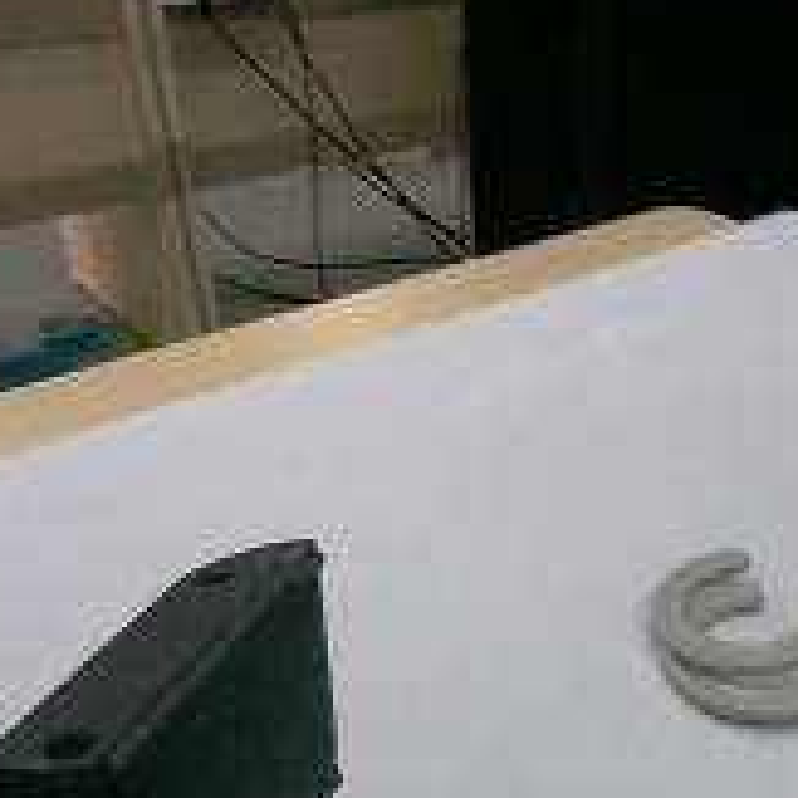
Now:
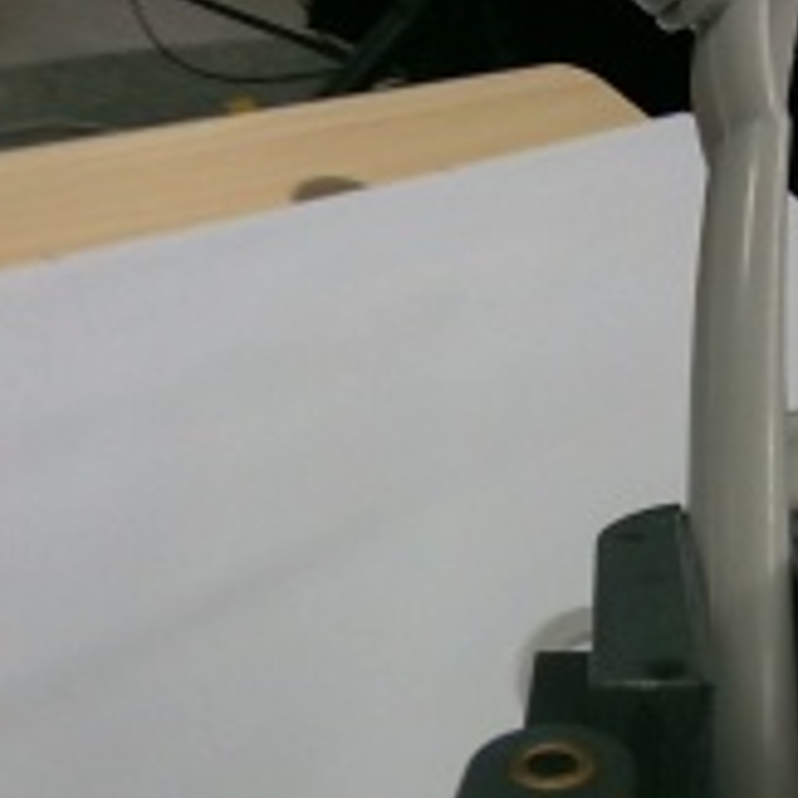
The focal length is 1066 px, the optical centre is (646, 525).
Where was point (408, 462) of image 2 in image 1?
[536, 492]
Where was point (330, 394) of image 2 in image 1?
[460, 450]
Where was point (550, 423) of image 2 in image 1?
[677, 447]
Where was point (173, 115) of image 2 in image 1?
hidden
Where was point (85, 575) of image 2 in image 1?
hidden
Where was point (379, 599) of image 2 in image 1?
[511, 601]
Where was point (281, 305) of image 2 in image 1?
[414, 394]
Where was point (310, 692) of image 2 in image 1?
[443, 680]
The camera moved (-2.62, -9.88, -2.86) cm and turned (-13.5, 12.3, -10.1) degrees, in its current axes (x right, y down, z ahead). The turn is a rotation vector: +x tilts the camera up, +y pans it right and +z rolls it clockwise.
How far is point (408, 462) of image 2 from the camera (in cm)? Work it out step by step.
Same point in image 1: (536, 492)
Lens distortion: small
Corrected for the turn = (536, 492) rotated by (13.5, -12.3, 10.1) degrees = (318, 184)
Parallax in y = 184 - 462 = -278 px
Pixels from centre = 184 - 525 = -341 px
Depth = (focal length * move down - pixels from centre * move ahead) / parallax = (1066 * (-9.88) - (-341) * (-2.86)) / (-278) = (-10532.08 - 975.26) / (-278) = -11507.34 / (-278) = 41.4 cm
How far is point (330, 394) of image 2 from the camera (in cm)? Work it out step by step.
Same point in image 1: (460, 450)
Lens distortion: small
Corrected for the turn = (460, 450) rotated by (13.5, -12.3, 10.1) degrees = (237, 117)
Parallax in y = 117 - 394 = -277 px
Pixels from centre = 117 - 525 = -408 px
Depth = (focal length * move down - pixels from centre * move ahead) / parallax = (1066 * (-9.88) - (-408) * (-2.86)) / (-277) = (-10532.08 - 1166.88) / (-277) = -11698.96 / (-277) = 42.2 cm
